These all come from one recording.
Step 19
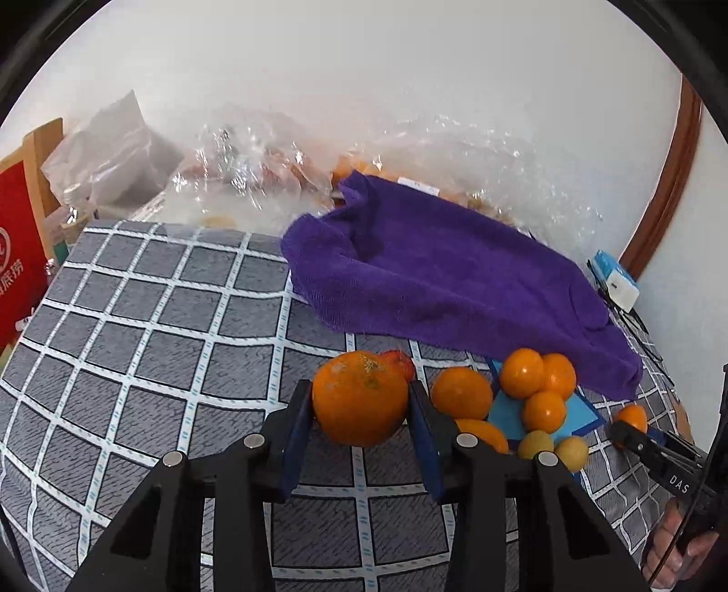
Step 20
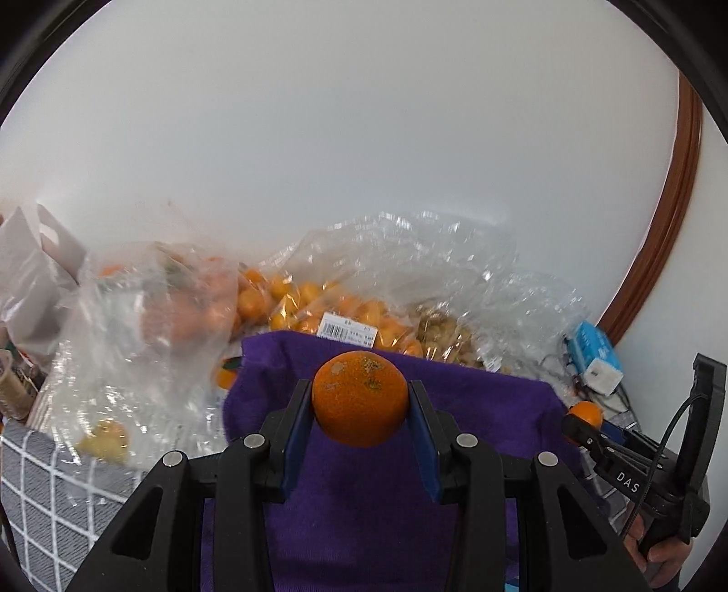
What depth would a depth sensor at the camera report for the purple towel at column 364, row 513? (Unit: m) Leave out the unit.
0.166
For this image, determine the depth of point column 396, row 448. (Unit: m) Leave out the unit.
0.217
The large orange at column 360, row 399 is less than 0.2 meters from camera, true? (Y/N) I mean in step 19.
Y
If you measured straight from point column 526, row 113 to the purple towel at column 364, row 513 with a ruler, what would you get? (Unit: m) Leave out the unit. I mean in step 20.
0.463
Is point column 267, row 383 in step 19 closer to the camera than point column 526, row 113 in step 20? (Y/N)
Y
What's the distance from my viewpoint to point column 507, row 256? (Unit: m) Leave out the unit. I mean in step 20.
0.351
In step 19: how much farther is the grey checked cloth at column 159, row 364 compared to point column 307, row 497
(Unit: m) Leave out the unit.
0.022
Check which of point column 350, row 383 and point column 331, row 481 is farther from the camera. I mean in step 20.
point column 331, row 481
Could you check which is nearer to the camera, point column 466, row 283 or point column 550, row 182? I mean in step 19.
point column 466, row 283
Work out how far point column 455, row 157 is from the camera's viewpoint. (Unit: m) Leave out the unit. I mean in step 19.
0.359
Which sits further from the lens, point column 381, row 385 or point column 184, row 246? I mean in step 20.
point column 184, row 246
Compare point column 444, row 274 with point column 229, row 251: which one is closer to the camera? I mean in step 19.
point column 229, row 251
